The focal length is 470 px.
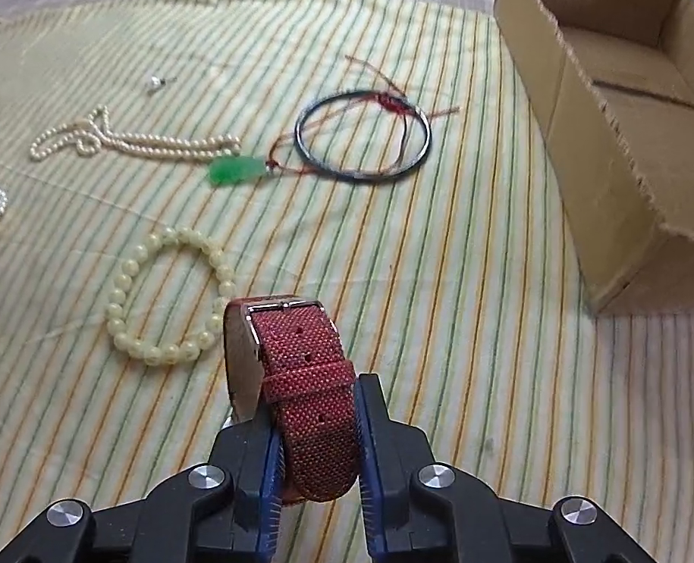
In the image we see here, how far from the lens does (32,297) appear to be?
0.601ft

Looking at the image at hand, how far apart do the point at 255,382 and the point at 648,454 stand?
16.0 cm

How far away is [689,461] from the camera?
150 mm

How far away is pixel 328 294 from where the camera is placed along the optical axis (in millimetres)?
187

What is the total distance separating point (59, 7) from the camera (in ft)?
1.062

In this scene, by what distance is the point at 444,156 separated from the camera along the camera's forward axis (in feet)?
0.732

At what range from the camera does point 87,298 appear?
0.183m

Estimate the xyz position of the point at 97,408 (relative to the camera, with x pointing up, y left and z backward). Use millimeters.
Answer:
(-51, 98, -161)

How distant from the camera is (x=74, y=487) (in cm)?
14.5

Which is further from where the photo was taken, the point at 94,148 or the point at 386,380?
the point at 94,148

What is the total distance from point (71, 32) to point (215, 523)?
0.389 metres

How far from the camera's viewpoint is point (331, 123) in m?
0.235

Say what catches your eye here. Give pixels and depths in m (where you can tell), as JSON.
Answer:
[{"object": "cream bead bracelet", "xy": [168, 295]}, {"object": "thin pearl strand", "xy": [126, 139]}, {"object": "red watch", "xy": [300, 370], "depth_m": 0.104}, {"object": "open cardboard box", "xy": [657, 113], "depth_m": 0.249}, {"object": "green pendant", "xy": [236, 170], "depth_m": 0.218}, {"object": "dark bangle", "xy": [365, 139]}]

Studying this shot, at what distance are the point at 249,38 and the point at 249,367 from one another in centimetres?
24.9

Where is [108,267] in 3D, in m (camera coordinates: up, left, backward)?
(0.006, 0.107, -0.191)

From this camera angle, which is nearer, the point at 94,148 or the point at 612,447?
the point at 612,447

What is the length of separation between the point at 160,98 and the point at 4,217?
116 millimetres

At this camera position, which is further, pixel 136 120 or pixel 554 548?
pixel 136 120
